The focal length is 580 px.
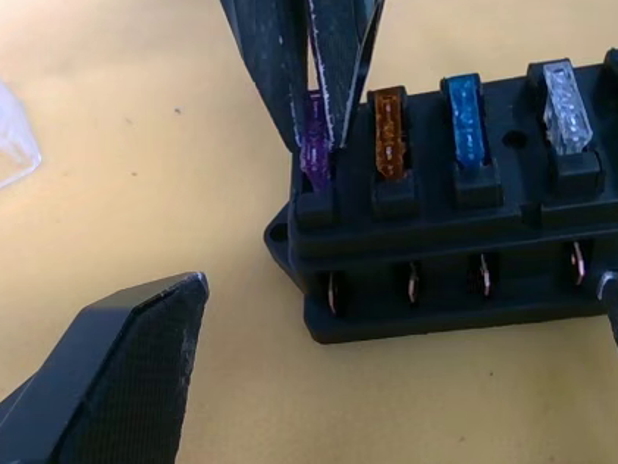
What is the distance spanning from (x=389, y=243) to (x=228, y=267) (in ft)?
0.155

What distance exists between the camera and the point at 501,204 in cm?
9.8

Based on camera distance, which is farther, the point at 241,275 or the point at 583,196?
the point at 241,275

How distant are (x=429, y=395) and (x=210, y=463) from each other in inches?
1.71

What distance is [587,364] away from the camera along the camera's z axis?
0.341ft

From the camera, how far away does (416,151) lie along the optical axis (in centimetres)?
10.6

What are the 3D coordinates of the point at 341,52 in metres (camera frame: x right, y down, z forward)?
(0.005, -0.028, 0.092)

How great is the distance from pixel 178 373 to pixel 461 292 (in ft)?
0.181

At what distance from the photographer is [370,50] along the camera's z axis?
0.096 meters

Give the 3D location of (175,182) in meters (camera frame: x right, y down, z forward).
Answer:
(-0.035, -0.013, 0.158)

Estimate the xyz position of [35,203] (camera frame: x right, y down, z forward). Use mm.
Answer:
(-76, -8, 168)

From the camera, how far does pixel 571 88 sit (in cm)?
10.1

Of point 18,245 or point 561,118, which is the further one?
point 18,245

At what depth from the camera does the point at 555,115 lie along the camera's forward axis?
0.322 ft

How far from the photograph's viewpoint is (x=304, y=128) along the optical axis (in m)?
0.100

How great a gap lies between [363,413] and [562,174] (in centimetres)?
5.7

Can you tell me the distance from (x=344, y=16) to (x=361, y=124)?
0.081 feet

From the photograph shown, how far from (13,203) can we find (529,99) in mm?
141

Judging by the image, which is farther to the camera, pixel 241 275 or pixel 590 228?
pixel 241 275

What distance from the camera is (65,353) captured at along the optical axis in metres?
0.069

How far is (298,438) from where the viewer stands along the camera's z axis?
0.110 metres
